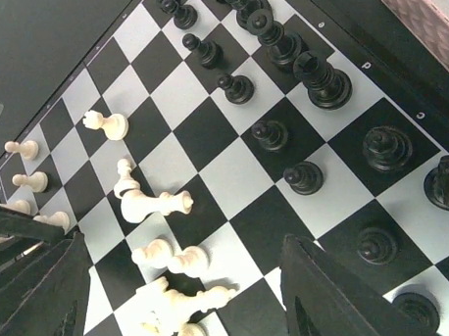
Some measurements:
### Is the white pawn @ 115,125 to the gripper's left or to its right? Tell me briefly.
Measured against the claw, the white pawn @ 115,125 lies left.

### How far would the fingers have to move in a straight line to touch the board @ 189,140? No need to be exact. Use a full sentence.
The Euclidean distance from the gripper fingertips to the board is 5 in.

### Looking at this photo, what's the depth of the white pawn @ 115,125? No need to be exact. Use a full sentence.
Relative to the camera, the white pawn @ 115,125 sits at a depth of 10 in.

